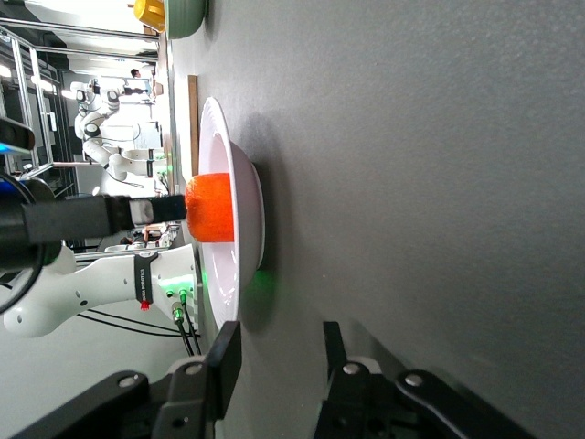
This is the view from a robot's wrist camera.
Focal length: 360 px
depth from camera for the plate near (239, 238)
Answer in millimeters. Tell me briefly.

The depth is 240 millimeters.

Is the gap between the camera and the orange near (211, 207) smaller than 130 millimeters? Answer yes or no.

no

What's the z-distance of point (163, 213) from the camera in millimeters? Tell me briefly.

Looks like 314 millimeters.

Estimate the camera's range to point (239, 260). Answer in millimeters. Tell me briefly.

Close to 243 millimeters.

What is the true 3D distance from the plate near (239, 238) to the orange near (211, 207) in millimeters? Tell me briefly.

It's about 65 millimeters.

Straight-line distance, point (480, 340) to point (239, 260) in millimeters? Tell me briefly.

Roughly 170 millimeters in a straight line.

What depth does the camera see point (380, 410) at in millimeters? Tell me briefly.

Looks like 105 millimeters.

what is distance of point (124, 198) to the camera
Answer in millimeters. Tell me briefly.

About 291 millimeters from the camera.

